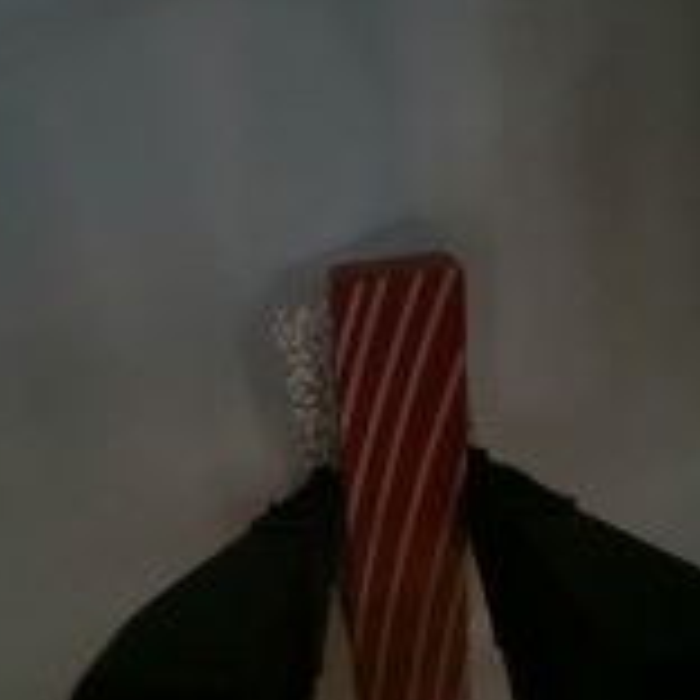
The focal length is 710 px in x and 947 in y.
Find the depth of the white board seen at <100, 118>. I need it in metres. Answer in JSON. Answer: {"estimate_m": 0.135}
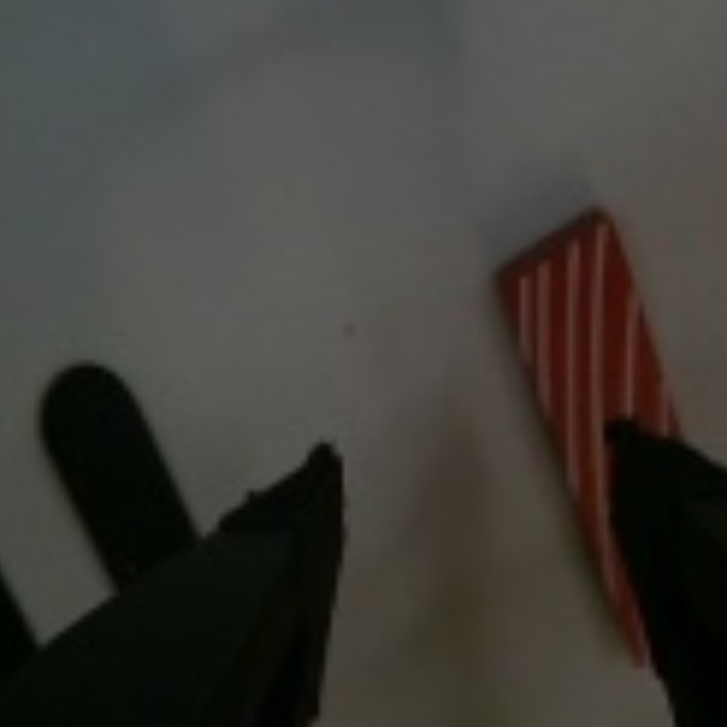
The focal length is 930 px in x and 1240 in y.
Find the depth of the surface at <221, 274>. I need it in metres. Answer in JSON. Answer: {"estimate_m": 0.183}
